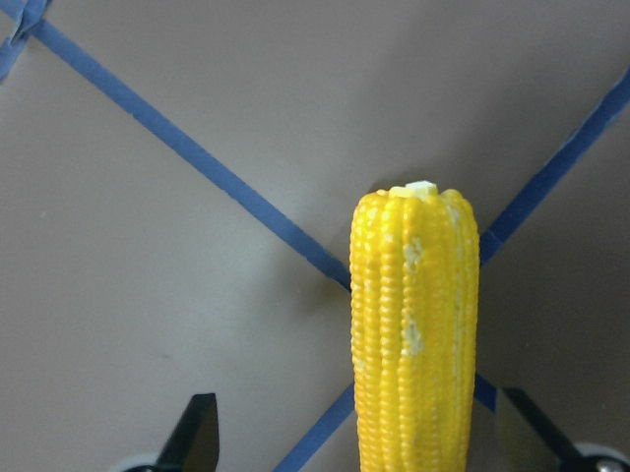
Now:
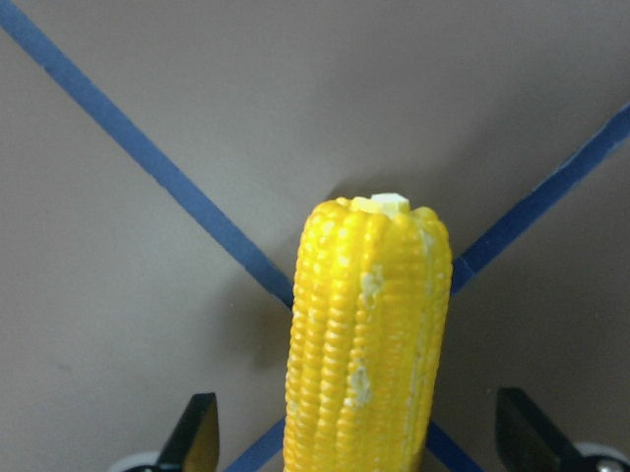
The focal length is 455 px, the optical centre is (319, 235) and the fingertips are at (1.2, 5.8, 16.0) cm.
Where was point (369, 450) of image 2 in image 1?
[426, 391]
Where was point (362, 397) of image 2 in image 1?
[415, 346]
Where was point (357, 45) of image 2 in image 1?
[380, 63]
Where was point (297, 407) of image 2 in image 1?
[363, 363]
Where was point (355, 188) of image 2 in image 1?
[391, 180]
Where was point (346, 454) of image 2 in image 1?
[408, 396]
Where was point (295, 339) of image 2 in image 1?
[356, 308]
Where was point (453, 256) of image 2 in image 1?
[479, 227]
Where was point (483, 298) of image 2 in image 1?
[512, 263]
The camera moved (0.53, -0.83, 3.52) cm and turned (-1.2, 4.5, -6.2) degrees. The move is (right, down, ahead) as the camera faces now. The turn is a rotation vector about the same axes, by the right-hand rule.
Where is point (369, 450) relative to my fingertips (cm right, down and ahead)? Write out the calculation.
Same point in image 1: (426, 391)
Lens distortion: small
Corrected for the turn = (426, 391) rotated by (1.2, -4.5, 6.2) degrees = (372, 387)
Disparity in y = 387 - 450 = -63 px
Pixels from centre = 387 - 235 = 152 px
Depth = (focal length · move down - pixels from centre · move ahead) / disparity = (455 · (-0.83) - 152 · 3.52) / (-63) = (-377.65 - 535.04) / (-63) = -912.69 / (-63) = 14.5 cm
Right of the camera = (x - centre x) · depth / focal length = (369 - 319) · 14.5 / 455 = 1.6 cm
Down from the camera = (y - centre y) · depth / focal length = (450 - 235) · 14.5 / 455 = 6.9 cm
From the fingertips = (right, down, depth) - fingertips = (1.6, 6.9, 14.5) - (1.2, 5.8, 16.0) = (0.4, 1.1, -1.5) cm
Would the fingertips close on that exact spot? yes
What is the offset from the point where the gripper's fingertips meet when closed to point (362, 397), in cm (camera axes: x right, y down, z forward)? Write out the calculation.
Same point in image 1: (415, 346)
Lens distortion: small
Corrected for the turn = (415, 346) rotated by (1.2, -4.5, 6.2) degrees = (366, 342)
Disparity in y = 342 - 397 = -55 px
Pixels from centre = 342 - 235 = 107 px
Depth = (focal length · move down - pixels from centre · move ahead) / disparity = (455 · (-0.83) - 107 · 3.52) / (-55) = (-377.65 - 376.64) / (-55) = -754.29 / (-55) = 13.7 cm
Right of the camera = (x - centre x) · depth / focal length = (362 - 319) · 13.7 / 455 = 1.3 cm
Down from the camera = (y - centre y) · depth / focal length = (397 - 235) · 13.7 / 455 = 4.9 cm
From the fingertips = (right, down, depth) - fingertips = (1.3, 4.9, 13.7) - (1.2, 5.8, 16.0) = (0.1, -0.9, -2.3) cm
Would the fingertips close on that exact spot? maybe
